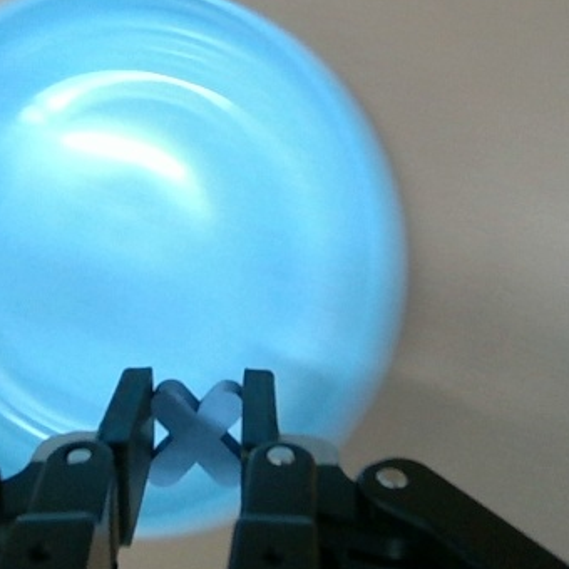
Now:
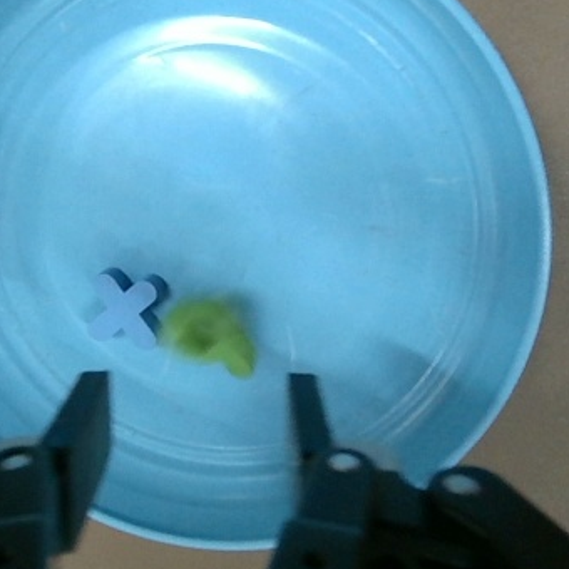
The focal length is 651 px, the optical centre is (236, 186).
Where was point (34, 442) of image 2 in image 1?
on the gripper
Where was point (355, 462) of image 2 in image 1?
on the gripper
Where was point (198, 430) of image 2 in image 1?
hidden
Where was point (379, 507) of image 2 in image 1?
on the gripper
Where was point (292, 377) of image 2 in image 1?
on the gripper
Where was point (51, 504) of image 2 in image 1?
on the gripper
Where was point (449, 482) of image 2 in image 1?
on the gripper
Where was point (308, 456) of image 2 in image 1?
on the gripper
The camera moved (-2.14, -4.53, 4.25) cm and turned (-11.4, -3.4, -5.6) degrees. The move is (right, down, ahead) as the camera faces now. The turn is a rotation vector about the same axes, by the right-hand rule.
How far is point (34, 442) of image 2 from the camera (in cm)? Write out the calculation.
In image 1: it moves with the camera, so can't triangulate
Depth by eye ≈ 12.3 cm
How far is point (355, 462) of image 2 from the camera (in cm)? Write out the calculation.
In image 1: it moves with the camera, so can't triangulate
Depth by eye ≈ 11.6 cm
